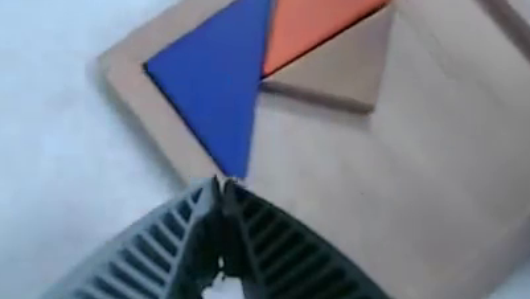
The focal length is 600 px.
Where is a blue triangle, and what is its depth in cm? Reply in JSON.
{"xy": [216, 73], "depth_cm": 17.5}
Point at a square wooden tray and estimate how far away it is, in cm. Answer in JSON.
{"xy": [451, 131], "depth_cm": 17.8}
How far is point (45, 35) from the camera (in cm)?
18.3
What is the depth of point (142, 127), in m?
0.177
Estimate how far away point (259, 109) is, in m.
0.178
